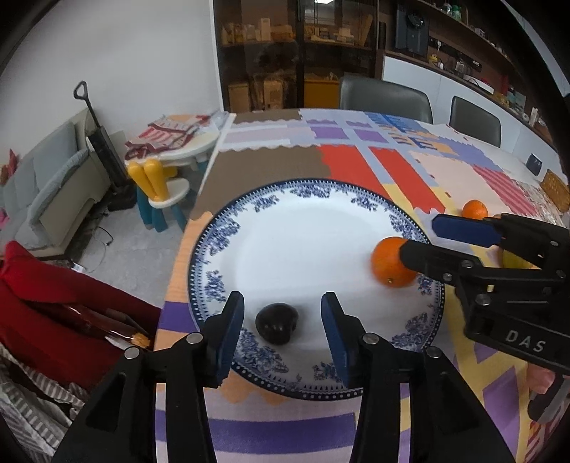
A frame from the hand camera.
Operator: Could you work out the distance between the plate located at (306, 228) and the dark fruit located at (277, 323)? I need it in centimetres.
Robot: Approx. 10.6 cm
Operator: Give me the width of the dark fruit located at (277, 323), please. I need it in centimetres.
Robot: Approx. 2.6 cm
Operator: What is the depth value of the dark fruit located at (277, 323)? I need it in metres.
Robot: Approx. 0.127 m
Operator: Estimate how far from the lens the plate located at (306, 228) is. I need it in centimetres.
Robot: Approx. 20.8 cm
